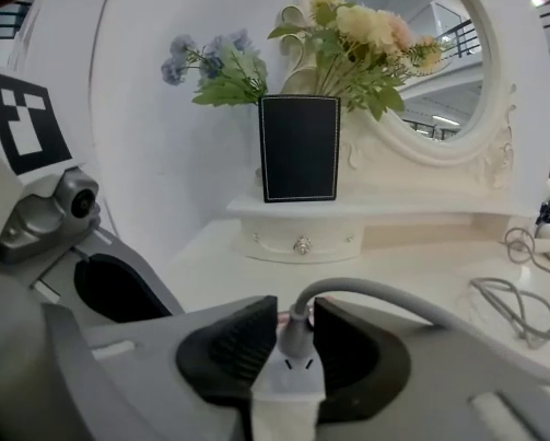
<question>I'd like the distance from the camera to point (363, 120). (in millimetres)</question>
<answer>Looks like 231 millimetres.</answer>
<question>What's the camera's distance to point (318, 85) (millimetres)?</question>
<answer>About 183 millimetres from the camera.</answer>
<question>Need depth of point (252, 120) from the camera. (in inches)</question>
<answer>It's 12.3 inches away.</answer>
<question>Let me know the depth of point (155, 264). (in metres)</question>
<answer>0.527 metres, roughly.</answer>
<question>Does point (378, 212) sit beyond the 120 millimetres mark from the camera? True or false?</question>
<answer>true</answer>
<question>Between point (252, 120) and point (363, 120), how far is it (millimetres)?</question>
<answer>Straight line: 219 millimetres.</answer>
